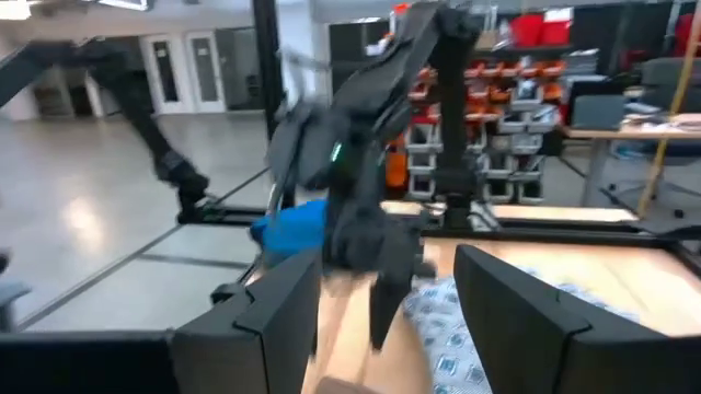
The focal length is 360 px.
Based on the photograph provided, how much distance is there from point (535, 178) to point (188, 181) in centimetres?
221.2

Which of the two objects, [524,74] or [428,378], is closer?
[428,378]

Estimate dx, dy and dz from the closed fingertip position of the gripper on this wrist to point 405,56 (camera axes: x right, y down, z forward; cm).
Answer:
(4.9, -17.6, 28.0)

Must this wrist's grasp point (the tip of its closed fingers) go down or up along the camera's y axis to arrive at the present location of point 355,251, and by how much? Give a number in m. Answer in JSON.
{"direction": "down", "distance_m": 0.030}

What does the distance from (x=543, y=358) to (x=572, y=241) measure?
2.411 feet

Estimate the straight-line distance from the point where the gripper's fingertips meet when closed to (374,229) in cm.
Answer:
22.0

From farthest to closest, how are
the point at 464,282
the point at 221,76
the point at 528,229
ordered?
the point at 221,76 > the point at 528,229 > the point at 464,282

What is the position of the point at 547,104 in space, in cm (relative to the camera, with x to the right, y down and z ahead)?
(119.7, -57.5, 214.1)

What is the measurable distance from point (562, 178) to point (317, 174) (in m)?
3.70

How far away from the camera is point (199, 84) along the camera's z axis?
17.675ft

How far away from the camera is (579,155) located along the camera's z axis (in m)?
4.15

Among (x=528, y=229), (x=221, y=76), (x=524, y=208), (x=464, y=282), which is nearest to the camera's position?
(x=464, y=282)

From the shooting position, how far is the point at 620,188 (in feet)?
9.57

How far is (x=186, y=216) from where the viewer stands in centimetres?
87.0

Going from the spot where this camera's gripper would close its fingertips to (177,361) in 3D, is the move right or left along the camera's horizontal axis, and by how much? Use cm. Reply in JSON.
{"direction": "left", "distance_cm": 2.8}

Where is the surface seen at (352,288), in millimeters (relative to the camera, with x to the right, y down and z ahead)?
(1, 151, 588)

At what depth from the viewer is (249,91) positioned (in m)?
5.46

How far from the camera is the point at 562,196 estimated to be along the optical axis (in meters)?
2.93

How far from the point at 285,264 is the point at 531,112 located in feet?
7.94

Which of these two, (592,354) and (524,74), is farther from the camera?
(524,74)

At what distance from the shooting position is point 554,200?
2.84m

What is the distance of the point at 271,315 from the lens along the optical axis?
6.2 centimetres

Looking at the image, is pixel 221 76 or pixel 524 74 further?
pixel 221 76

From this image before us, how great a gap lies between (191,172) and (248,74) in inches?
198.10

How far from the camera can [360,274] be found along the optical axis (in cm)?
32.8

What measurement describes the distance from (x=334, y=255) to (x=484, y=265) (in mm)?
255

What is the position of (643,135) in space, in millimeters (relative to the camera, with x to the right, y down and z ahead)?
(1624, -352, 1937)
